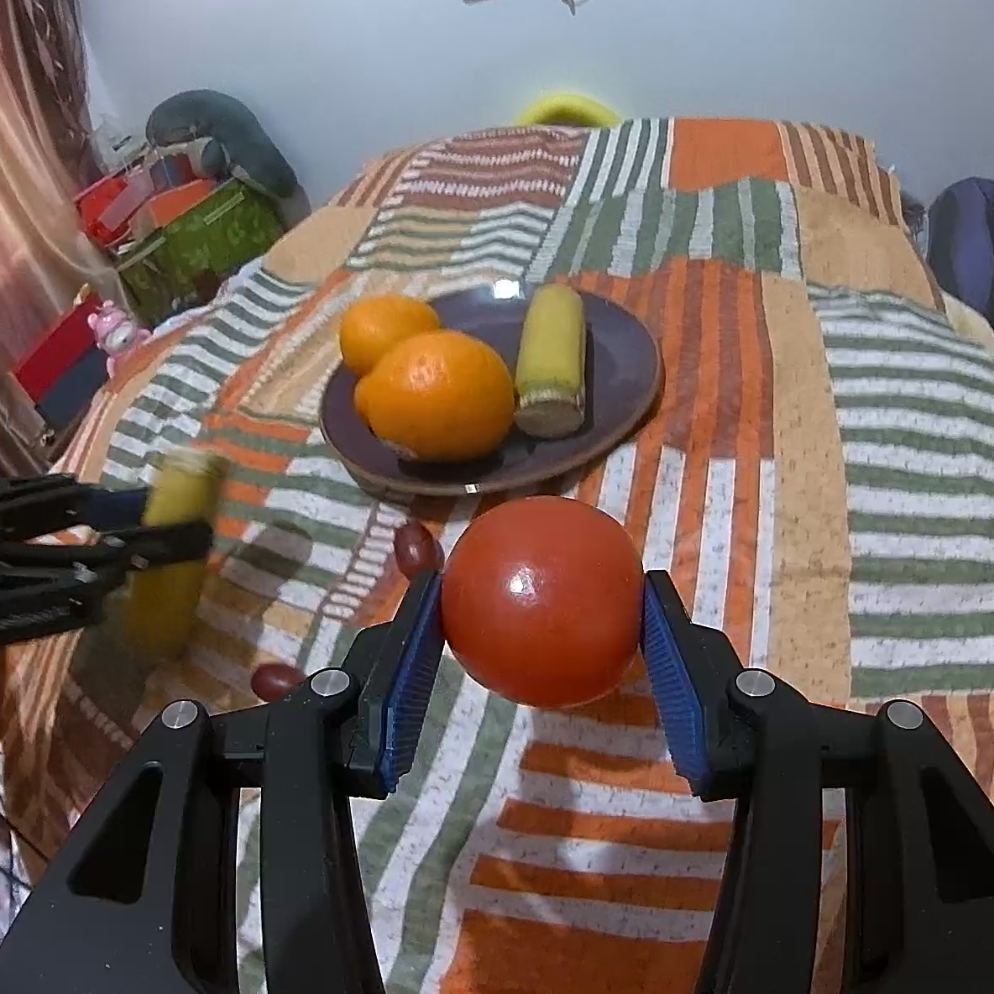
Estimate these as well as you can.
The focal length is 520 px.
How wide does the hand have to open to take the red tomato at pixel column 542, row 600?
=> 4.3cm
Which is closer to where the photo was taken from, the striped patchwork cloth at pixel column 931, row 405 or the red tomato at pixel column 542, row 600?
=> the red tomato
Tell me how far into the scene the plate at pixel column 620, row 355 sits, measured from the camera.
=> 28.8cm
